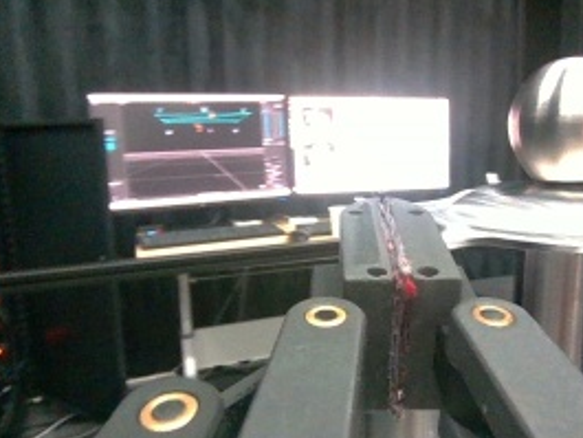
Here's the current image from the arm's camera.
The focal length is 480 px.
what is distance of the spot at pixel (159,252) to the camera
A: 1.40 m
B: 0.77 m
A
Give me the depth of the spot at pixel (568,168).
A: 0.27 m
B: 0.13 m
B
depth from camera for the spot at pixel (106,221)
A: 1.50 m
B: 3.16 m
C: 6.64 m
A
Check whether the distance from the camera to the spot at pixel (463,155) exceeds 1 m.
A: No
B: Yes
B
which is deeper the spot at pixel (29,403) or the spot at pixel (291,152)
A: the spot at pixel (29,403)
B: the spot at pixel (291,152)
A
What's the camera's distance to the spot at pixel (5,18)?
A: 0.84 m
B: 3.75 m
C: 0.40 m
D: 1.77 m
D
